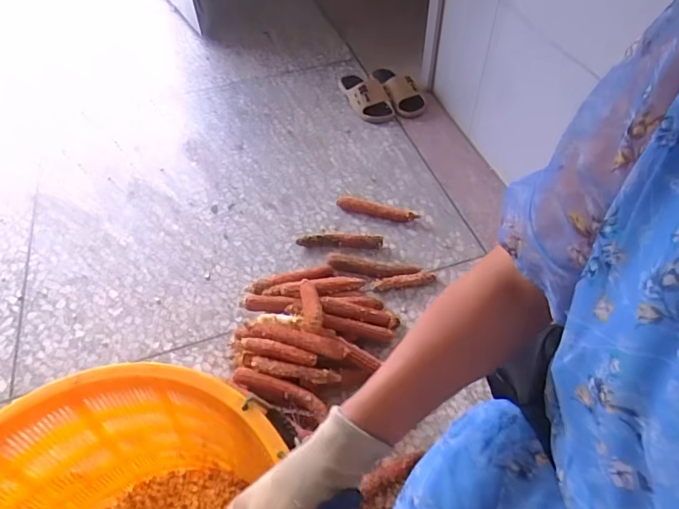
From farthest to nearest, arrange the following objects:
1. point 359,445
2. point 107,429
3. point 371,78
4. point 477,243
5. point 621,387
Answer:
point 371,78 > point 477,243 > point 107,429 > point 359,445 > point 621,387

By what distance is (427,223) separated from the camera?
1196mm

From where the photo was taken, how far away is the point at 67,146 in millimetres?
1523

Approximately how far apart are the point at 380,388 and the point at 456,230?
84.7 cm

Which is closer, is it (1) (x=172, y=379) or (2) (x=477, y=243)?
(1) (x=172, y=379)

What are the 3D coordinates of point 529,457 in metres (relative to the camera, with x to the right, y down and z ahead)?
(0.154, 0.163, 0.386)

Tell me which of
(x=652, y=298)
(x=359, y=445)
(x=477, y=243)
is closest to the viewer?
(x=652, y=298)

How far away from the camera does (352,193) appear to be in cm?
126.7

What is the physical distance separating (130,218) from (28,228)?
0.264m

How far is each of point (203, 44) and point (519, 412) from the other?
1.892 metres

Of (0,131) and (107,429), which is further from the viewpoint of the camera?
(0,131)

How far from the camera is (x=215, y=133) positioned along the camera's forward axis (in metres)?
1.495

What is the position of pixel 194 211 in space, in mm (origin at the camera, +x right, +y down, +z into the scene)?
(-390, -117, 1262)

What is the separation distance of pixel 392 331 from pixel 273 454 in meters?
0.460

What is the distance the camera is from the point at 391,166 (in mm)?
1339

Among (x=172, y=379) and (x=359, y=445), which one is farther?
(x=172, y=379)

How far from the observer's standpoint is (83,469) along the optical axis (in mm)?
718

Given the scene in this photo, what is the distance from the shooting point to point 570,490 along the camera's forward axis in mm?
329

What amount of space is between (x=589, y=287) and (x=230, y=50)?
6.082 ft

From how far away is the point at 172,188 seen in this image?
4.370 ft

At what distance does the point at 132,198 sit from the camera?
1.312 m

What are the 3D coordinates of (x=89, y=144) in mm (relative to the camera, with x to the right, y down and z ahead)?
(-794, -353, 1488)

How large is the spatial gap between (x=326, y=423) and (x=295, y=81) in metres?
1.508
